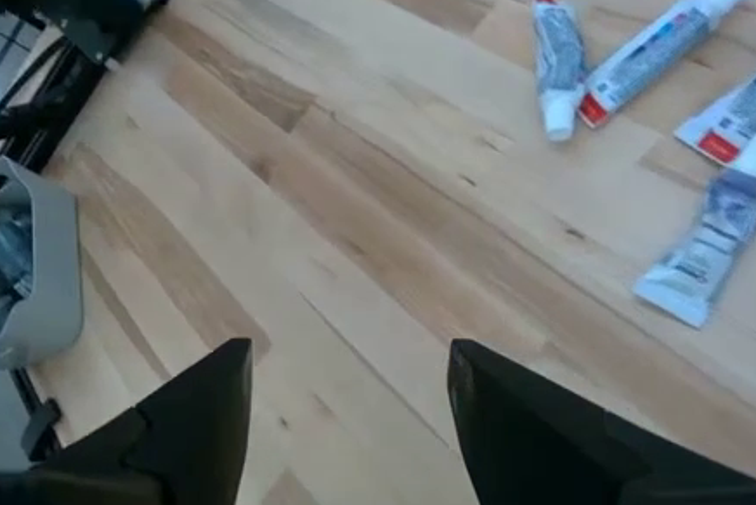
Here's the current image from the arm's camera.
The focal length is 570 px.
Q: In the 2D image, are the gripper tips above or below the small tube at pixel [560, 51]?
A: below
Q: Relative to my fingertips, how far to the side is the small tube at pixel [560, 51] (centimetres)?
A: 15.2 cm right
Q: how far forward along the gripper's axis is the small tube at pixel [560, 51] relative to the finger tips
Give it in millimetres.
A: 277 mm
